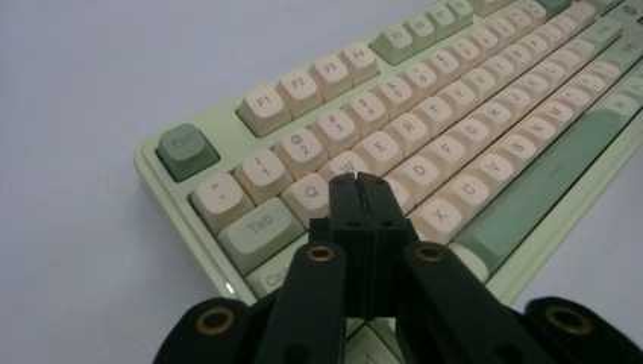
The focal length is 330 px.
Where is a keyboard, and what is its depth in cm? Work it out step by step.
Position in the image: (476, 102)
Edges: (135, 153), (634, 150)
Apparent size = √((634 − 135)² + (153 − 150)²) = 499 px
True size ≈ 23.3 cm
Depth = focal length × true size / apparent size = 330 × 23.3 / 499 = 15.4 cm
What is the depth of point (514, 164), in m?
0.146
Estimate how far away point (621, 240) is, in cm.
15.8
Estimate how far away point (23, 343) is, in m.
0.118
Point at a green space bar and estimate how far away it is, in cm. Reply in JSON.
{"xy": [495, 232], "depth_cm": 12.7}
